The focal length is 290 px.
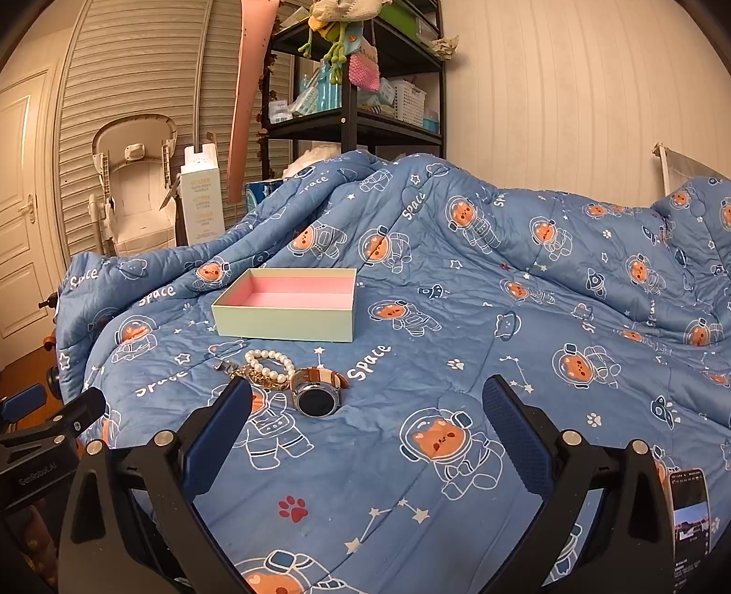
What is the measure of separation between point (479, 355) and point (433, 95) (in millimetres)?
1477

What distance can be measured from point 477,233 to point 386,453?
0.479 m

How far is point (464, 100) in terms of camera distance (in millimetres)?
1174

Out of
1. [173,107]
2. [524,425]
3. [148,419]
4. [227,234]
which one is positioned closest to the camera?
[524,425]

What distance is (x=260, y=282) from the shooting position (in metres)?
0.497

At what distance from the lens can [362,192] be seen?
0.539 meters

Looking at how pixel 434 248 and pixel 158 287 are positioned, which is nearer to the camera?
pixel 158 287

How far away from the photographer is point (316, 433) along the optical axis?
0.232m

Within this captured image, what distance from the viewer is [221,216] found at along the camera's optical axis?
0.704 metres

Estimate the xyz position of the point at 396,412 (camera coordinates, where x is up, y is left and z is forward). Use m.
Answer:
(-0.113, -0.030, 0.263)

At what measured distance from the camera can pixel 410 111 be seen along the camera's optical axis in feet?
3.495

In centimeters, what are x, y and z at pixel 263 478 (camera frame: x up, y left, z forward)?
(-14.0, 7.9, 17.9)

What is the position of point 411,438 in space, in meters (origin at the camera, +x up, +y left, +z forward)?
(-0.128, -0.042, 0.233)

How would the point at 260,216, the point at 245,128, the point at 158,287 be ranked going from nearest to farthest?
the point at 158,287 → the point at 260,216 → the point at 245,128

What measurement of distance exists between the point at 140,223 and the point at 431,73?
5.561 feet

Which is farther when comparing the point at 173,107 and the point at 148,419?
the point at 173,107

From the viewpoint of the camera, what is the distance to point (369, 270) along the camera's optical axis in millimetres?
550

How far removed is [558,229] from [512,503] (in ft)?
1.777

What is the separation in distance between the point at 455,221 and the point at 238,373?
0.486 m

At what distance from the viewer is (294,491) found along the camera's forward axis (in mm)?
172

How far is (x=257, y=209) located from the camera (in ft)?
2.071

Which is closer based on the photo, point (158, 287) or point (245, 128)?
point (158, 287)

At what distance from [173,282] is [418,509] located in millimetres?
515
